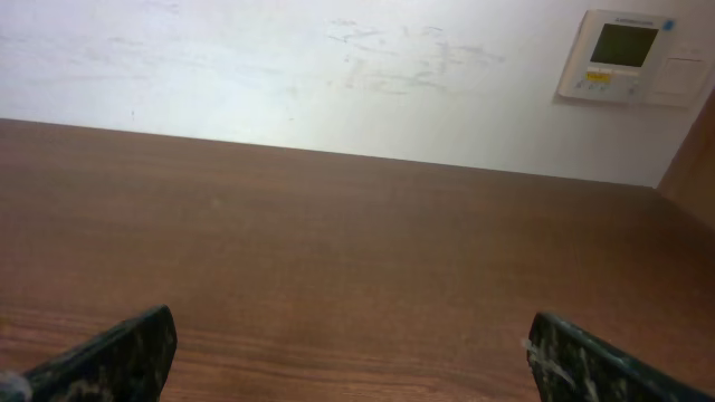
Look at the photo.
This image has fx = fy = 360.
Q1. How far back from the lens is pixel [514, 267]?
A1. around 40.5 cm

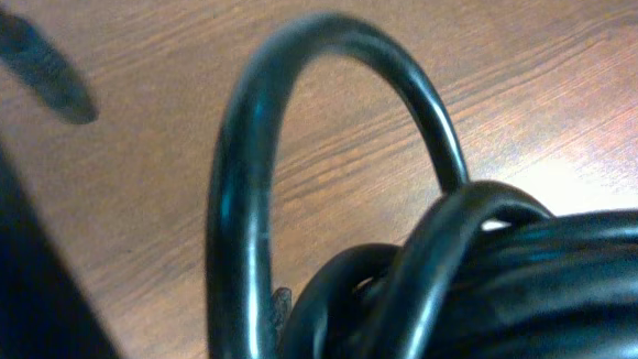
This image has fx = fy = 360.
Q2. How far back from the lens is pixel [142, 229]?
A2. around 28.4 cm

